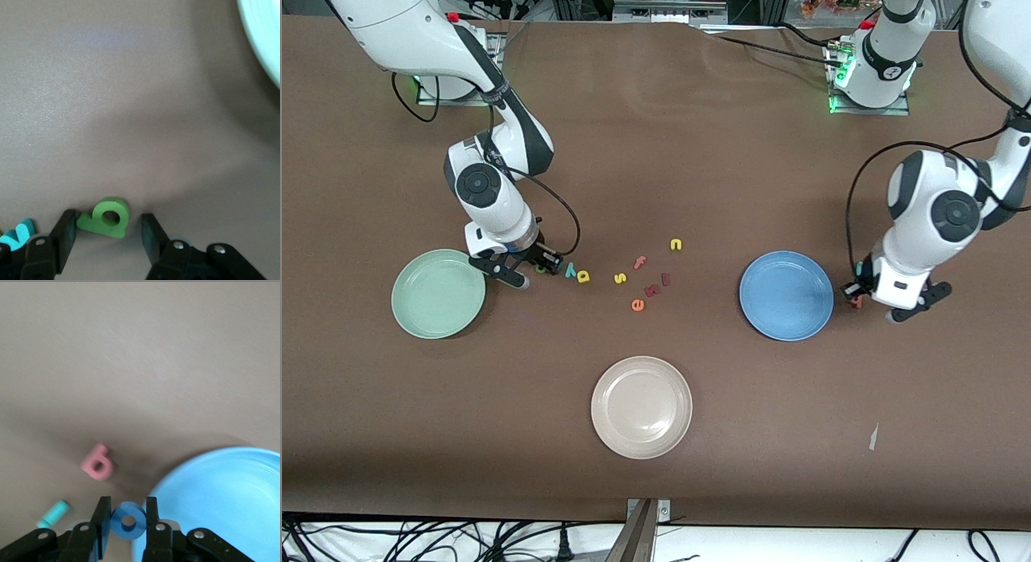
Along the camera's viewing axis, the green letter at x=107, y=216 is fifteen centimetres out.
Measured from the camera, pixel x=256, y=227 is fifteen centimetres away.
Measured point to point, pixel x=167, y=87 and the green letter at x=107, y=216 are nine centimetres apart.
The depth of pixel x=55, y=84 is fourteen centimetres.
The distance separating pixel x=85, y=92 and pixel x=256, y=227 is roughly fourteen centimetres.
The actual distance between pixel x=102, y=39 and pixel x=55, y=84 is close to four centimetres.
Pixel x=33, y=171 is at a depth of fifteen centimetres.
